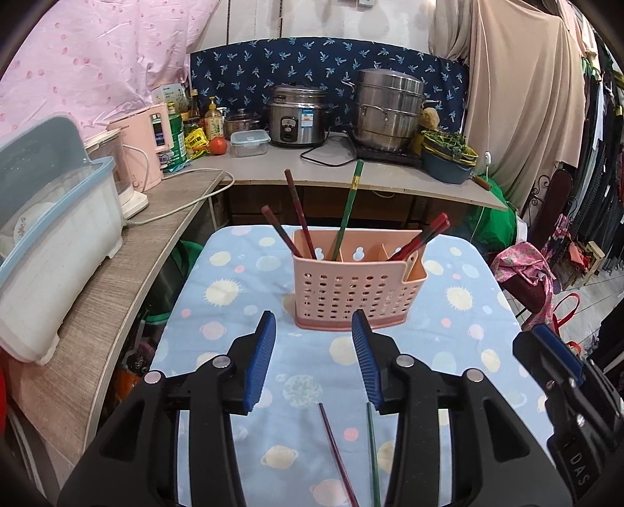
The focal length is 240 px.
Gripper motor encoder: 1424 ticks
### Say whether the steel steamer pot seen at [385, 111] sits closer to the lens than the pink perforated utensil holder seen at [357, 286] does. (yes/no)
No.

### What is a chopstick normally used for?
It is used in a pair to pick up food when eating or cooking.

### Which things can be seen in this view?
Chopsticks, a pink basket, a covered table, cooking pots, bottles, a plant, curtains, hanging clothes and gripper jaws.

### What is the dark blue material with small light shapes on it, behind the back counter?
It is a patterned sheet or cloth covering the lower part of the wall.

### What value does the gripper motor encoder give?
1424 ticks

